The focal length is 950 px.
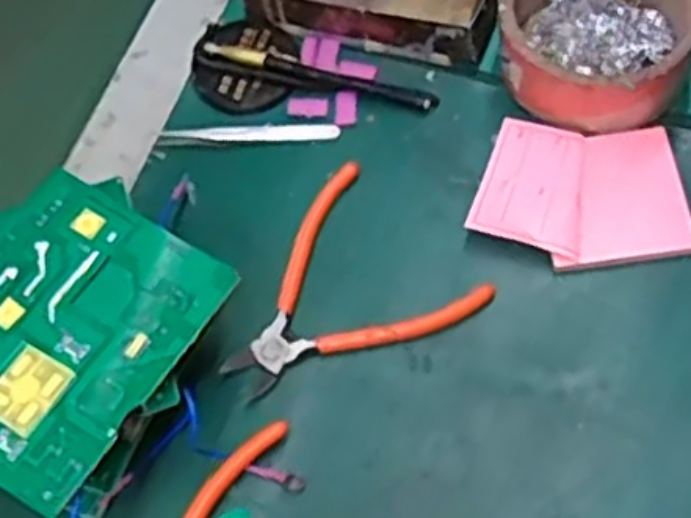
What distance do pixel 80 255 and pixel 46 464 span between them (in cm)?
9.9

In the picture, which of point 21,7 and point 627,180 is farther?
point 21,7

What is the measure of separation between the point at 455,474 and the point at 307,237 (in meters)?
0.161

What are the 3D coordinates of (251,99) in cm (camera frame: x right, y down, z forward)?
(-5.6, -10.3, 62.5)

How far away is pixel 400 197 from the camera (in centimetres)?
58.1

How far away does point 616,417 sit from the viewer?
501 mm

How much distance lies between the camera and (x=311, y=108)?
24.23 inches

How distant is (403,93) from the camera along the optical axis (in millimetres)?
609

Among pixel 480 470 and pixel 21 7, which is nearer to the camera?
pixel 480 470

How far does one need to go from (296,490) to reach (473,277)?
0.500 ft

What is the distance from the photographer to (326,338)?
0.539m

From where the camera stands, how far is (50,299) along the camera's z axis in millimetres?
478

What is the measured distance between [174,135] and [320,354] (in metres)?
0.178

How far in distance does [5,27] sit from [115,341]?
0.366 metres

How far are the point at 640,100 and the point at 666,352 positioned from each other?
15.0cm

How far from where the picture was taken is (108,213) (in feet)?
1.613

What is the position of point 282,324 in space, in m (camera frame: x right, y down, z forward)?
(-0.031, 0.036, 0.545)

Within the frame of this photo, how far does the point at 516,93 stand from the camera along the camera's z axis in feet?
1.893

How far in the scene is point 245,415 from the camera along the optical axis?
0.533 m

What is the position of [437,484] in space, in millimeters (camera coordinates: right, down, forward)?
(51, 117, 499)

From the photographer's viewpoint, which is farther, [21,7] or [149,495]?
[21,7]
